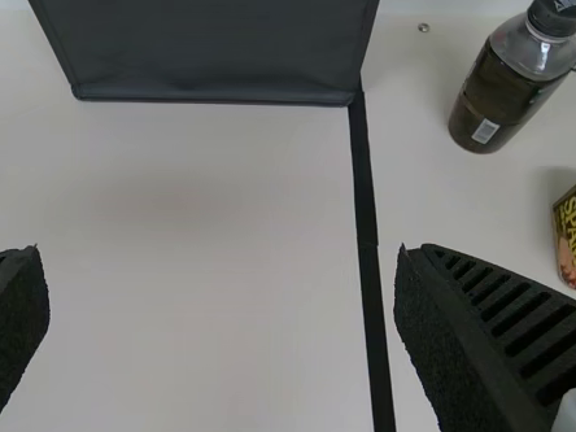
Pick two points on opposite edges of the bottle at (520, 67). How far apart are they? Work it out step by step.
True size ≈ 7.2 cm
Edges: (488, 37), (549, 95)
Apparent size = √((549 − 488)² + (95 − 37)²) = 84 px
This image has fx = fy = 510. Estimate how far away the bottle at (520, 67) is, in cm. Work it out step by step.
Depth = focal length × true size ÷ apparent size = 510 × 7.2 ÷ 84 = 43.7 cm
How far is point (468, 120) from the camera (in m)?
0.486
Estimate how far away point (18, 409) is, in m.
0.408
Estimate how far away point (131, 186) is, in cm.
49.6
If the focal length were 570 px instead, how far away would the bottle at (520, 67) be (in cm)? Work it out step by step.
Depth = focal length × true size ÷ apparent size = 570 × 7.2 ÷ 84 = 48.9 cm
